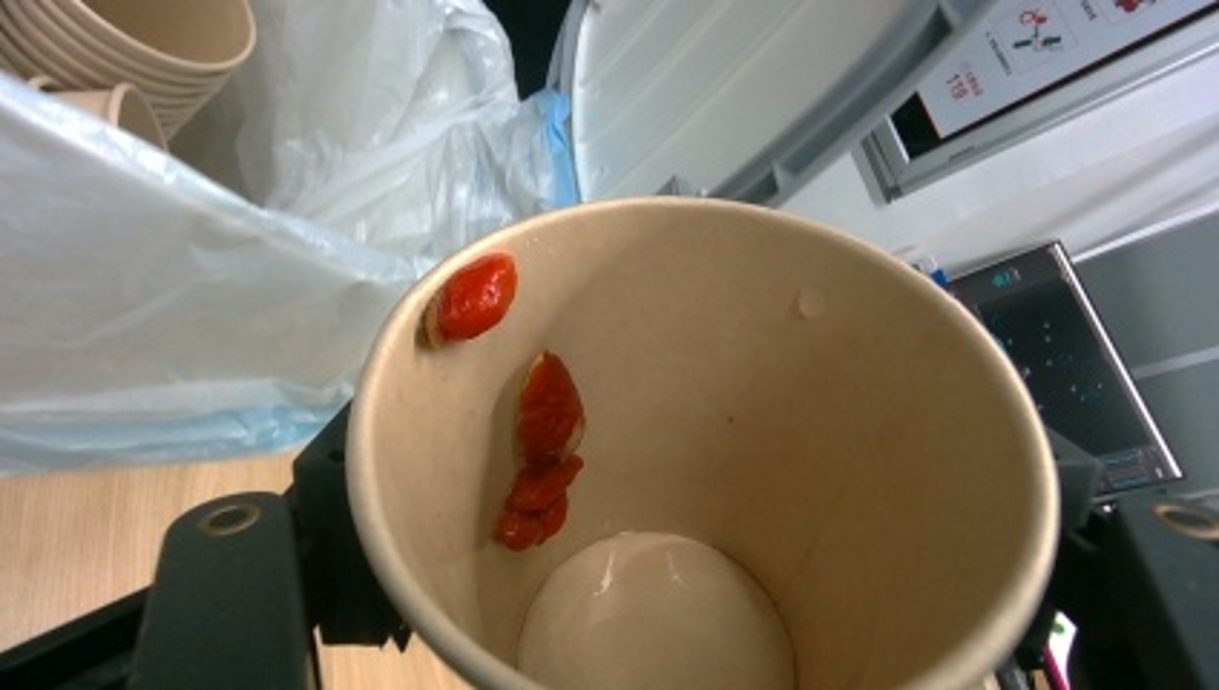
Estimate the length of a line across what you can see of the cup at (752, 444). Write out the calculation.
True size ~ 7.7 cm
Endpoints: (349, 444), (1045, 444)
Size in pixels = 1045 - 349 = 696 px
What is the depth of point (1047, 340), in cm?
151.2
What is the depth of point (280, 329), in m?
0.17
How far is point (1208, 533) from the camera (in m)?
0.06
